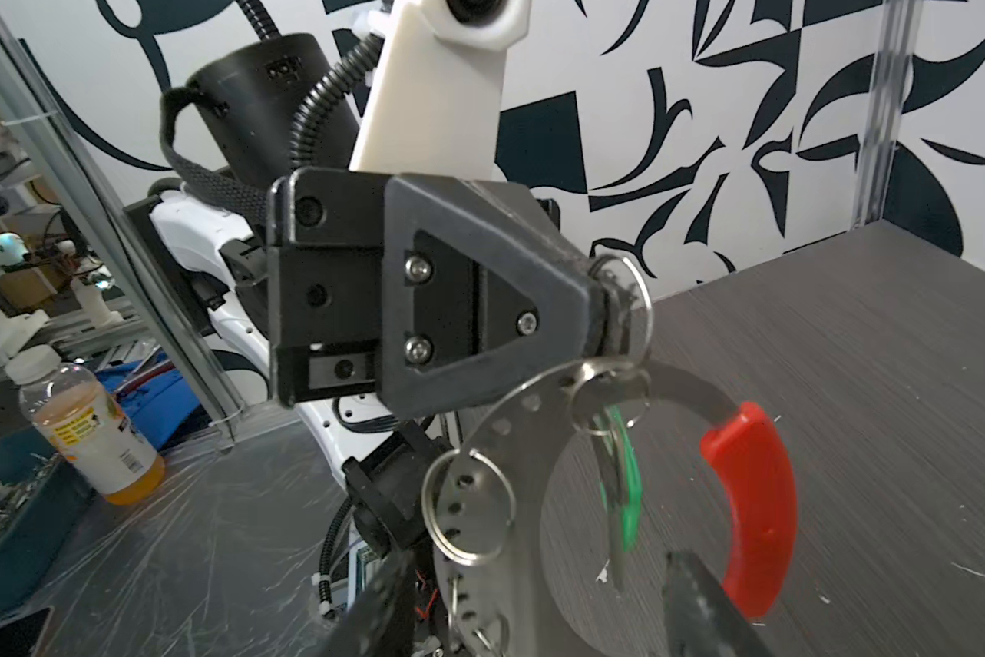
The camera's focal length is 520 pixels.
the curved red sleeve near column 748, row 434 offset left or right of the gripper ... right 4 centimetres
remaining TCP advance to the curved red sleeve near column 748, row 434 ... 2 centimetres
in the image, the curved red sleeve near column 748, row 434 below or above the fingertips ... above
